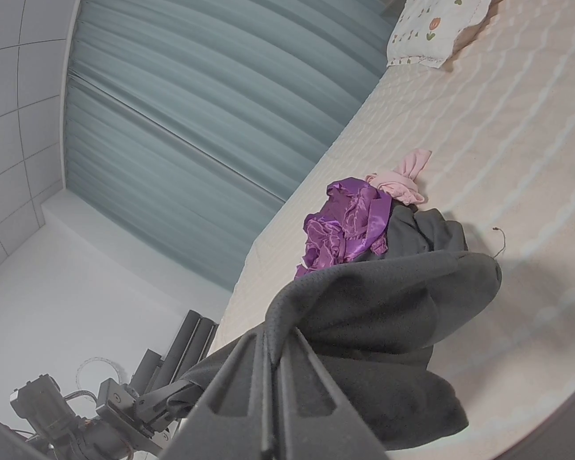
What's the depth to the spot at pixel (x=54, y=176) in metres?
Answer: 2.0 m
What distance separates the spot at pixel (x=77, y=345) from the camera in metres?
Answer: 1.8 m
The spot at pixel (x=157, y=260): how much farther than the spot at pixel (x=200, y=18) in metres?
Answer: 1.5 m
